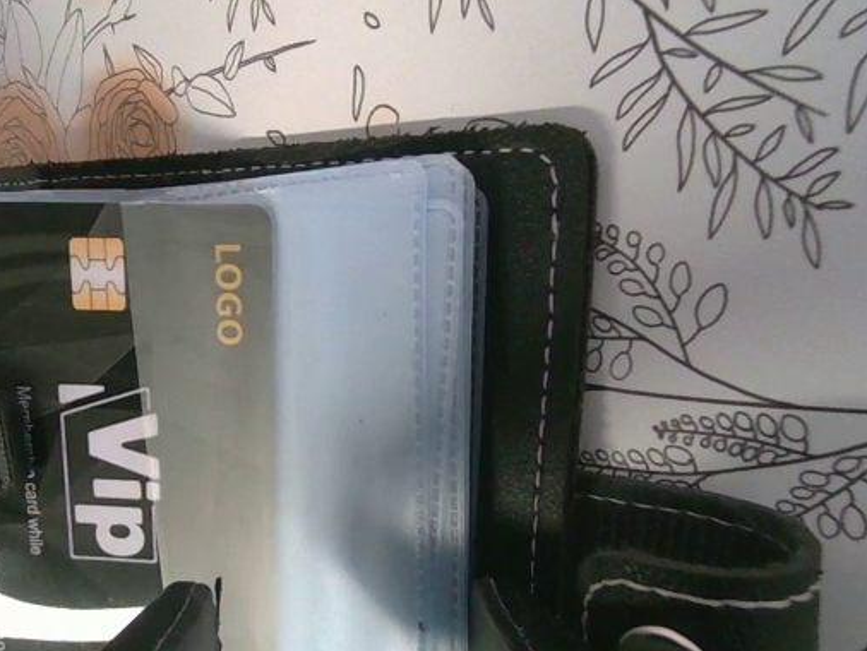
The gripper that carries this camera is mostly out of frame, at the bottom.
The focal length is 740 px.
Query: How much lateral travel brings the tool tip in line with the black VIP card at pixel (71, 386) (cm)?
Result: It comes to 4.5 cm left.
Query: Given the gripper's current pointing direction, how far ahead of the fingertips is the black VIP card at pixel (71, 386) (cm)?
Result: 3.0 cm in the pointing direction.
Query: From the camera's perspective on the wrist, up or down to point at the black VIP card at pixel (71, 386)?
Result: Up, toward the black VIP card at pixel (71, 386).
